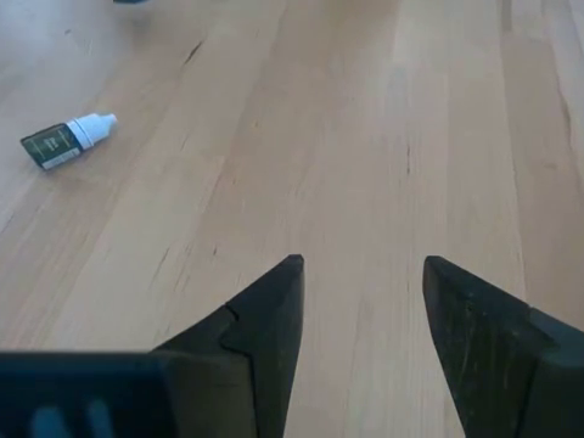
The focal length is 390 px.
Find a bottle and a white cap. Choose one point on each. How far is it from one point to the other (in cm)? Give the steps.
Bottle: at (57, 144), depth ≈ 21.0 cm
White cap: at (90, 127), depth ≈ 21.9 cm
Gap across the image ≈ 1.7 cm
Depth gap = 21.9 - 21.0 = 0.9 cm
Straight-line distance = sqrt(gap across the image^2 + depth gap^2) = sqrt(1.7^2 + 0.9^2) = 1.9 cm
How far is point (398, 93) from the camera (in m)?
0.289
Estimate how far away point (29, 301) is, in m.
0.181
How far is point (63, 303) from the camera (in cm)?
18.3
